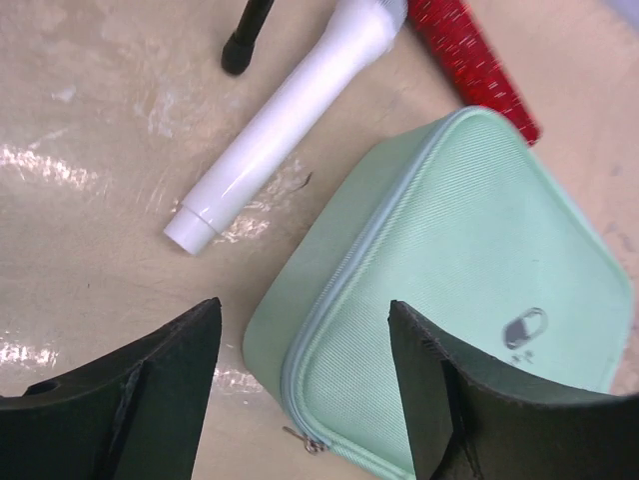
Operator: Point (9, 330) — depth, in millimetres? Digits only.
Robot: 214
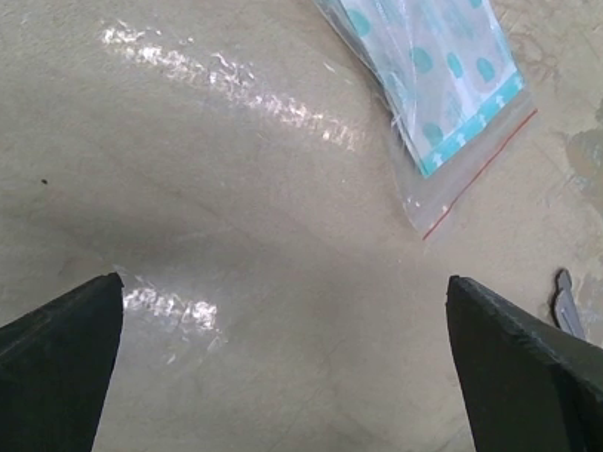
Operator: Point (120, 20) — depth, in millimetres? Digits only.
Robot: 179
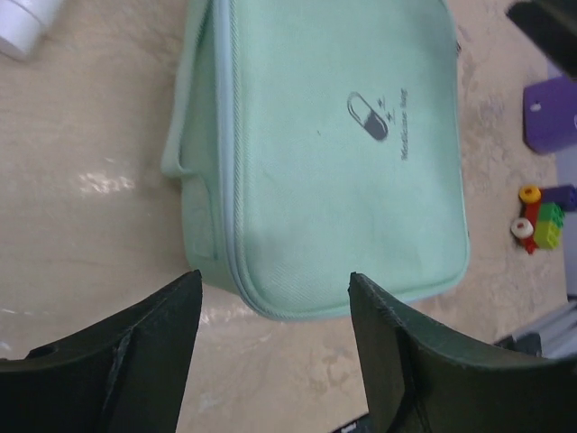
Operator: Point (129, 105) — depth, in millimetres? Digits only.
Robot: 239
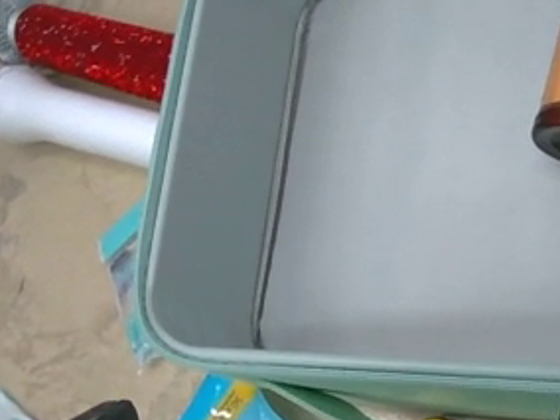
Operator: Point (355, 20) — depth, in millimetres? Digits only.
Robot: 405
